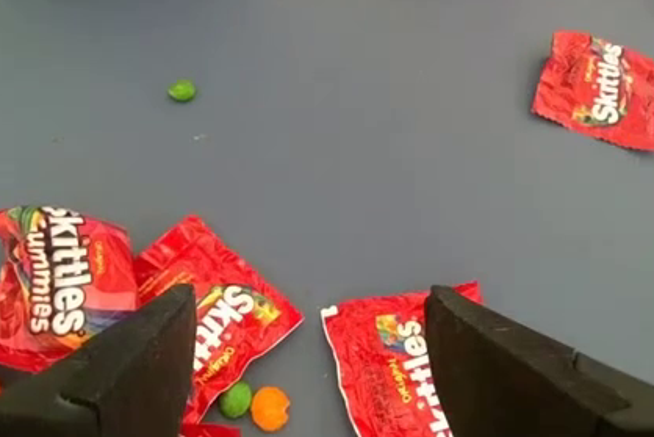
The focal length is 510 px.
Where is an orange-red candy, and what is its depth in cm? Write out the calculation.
Location: (269, 404)
Edges: (270, 387), (270, 431)
Size in pixels = 431 - 387 = 44 px
Real size ≈ 1.6 cm
Depth = focal length * real size / size in pixels = 510 * 1.6 / 44 = 18.5 cm
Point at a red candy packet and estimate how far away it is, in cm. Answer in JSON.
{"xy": [603, 83], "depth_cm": 30.3}
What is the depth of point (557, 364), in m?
0.07
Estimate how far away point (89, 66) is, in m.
0.30
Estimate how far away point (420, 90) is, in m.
0.31
